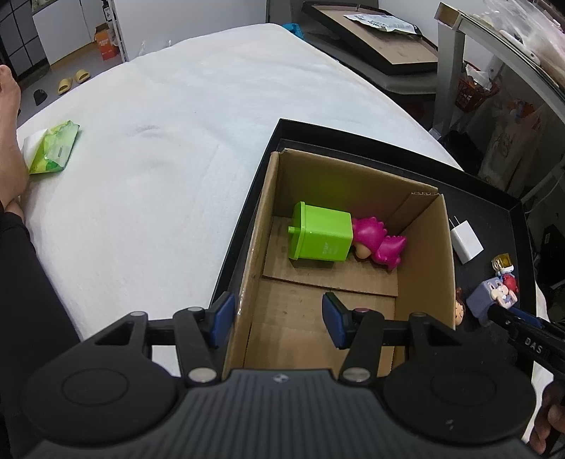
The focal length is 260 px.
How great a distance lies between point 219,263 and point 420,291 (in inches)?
7.49

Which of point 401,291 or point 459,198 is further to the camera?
point 459,198

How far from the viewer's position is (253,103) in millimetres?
373

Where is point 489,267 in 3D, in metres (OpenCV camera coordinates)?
(0.282, 0.044, 0.267)

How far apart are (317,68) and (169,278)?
454mm

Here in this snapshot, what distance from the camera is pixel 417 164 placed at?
310 millimetres

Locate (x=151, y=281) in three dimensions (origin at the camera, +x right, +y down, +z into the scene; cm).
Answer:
(-13.0, 4.7, 24.2)

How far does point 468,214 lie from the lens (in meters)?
0.30

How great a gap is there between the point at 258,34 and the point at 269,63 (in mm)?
169

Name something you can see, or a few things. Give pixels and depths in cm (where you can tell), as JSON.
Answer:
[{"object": "bed", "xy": [184, 117], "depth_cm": 35.5}, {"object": "green packet", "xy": [53, 152]}]

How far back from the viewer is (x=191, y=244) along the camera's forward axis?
0.26m

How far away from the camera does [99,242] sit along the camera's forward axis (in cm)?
25.9

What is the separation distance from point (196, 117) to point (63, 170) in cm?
24.1

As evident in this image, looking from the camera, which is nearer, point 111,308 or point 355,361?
point 355,361

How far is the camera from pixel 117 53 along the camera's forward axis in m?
1.32

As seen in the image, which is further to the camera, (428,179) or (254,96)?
(254,96)

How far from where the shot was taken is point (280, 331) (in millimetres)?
224

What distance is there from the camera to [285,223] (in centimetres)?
26.5
